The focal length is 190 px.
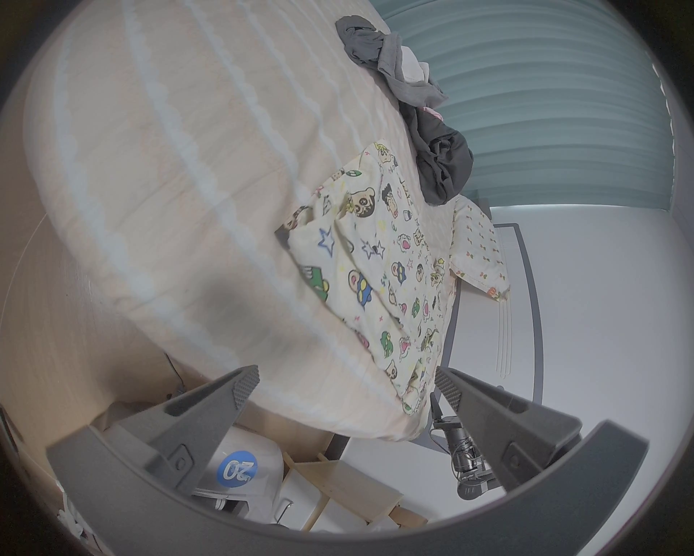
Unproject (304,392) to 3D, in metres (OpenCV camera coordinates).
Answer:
(-0.047, 0.124, 0.183)

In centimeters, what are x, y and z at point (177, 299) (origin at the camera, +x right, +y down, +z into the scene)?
(-11.5, 1.4, 9.9)

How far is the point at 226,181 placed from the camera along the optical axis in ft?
0.385

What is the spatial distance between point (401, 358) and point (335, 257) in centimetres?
25.9

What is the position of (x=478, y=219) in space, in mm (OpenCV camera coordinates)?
(827, -365, 1000)

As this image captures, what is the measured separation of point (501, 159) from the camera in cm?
104.7

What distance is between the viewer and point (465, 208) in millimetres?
990

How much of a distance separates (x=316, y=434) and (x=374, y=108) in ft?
3.921

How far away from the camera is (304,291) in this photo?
0.587 ft

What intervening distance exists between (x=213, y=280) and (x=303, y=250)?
0.075 m

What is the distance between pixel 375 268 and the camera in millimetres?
234

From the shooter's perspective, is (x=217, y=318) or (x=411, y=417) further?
(x=411, y=417)

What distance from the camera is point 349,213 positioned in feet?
0.590

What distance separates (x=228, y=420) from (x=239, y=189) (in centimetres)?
15.1

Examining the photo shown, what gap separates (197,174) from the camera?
10.0cm

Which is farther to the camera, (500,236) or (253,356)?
(500,236)

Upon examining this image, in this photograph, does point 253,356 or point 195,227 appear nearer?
point 195,227

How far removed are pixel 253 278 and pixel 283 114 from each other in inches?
6.54

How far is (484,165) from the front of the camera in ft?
3.825

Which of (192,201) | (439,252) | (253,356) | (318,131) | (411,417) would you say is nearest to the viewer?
(192,201)

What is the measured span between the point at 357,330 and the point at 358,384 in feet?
0.295

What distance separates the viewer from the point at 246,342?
0.449 feet

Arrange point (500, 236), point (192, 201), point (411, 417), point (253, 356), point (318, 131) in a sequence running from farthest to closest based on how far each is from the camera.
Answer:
point (500, 236), point (411, 417), point (318, 131), point (253, 356), point (192, 201)
